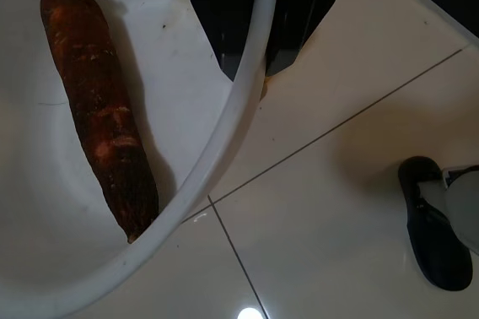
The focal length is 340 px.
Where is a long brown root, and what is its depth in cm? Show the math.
Pixel: (103, 107)
Opposite edges: (73, 118), (129, 100)
Span in pixels = √((129 − 73)² + (118 − 100)²) = 59 px
Physical span ≈ 2.2 cm
Depth = focal length × physical span ÷ span in pixels = 340 × 2.2 ÷ 59 = 12.7 cm
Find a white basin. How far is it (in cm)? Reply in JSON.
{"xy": [2, 252], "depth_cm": 12.3}
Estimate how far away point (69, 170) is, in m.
0.155
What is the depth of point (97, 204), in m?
0.142
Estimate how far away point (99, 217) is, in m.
0.137
